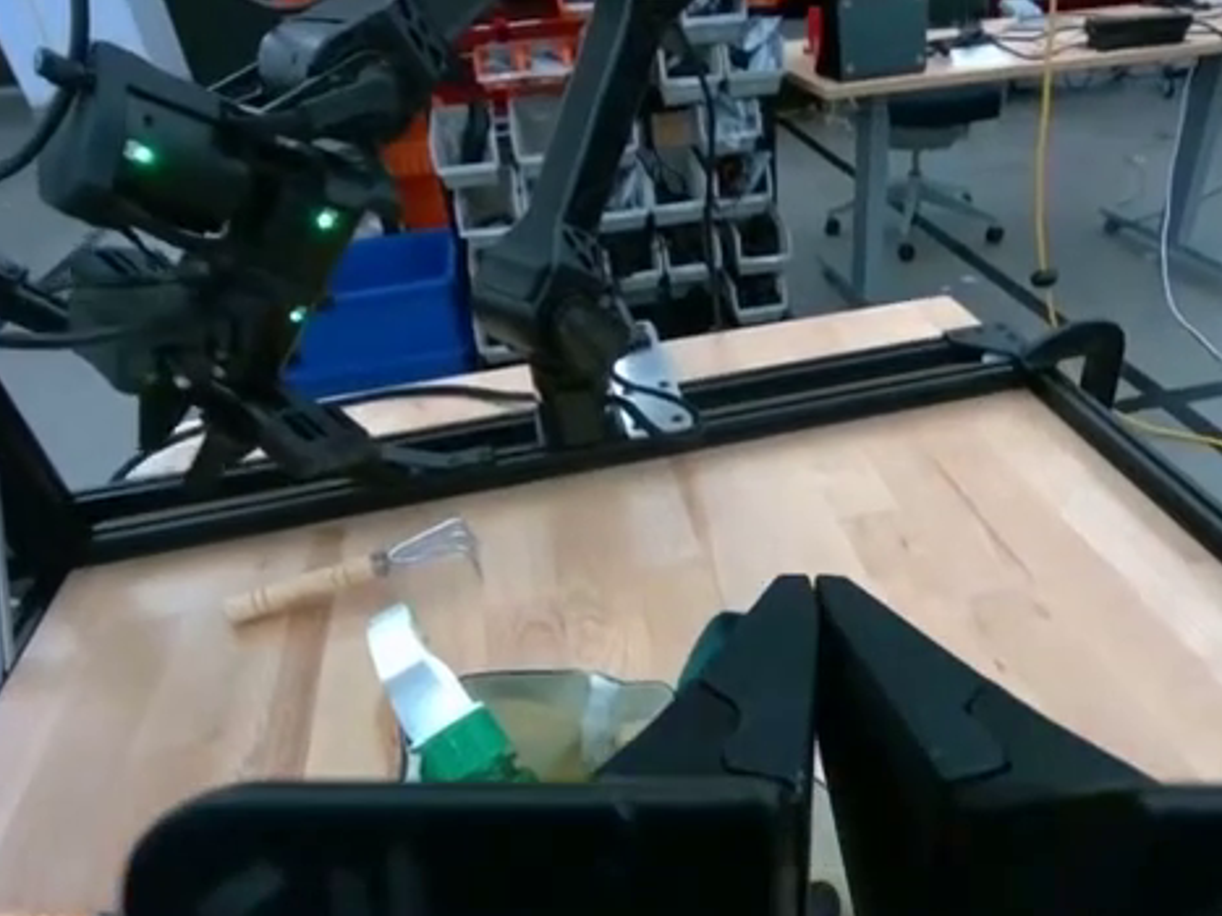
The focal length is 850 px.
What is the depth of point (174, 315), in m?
0.419
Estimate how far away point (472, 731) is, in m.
0.269
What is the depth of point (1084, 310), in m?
2.712
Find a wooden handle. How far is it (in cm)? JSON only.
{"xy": [315, 584], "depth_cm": 54.4}
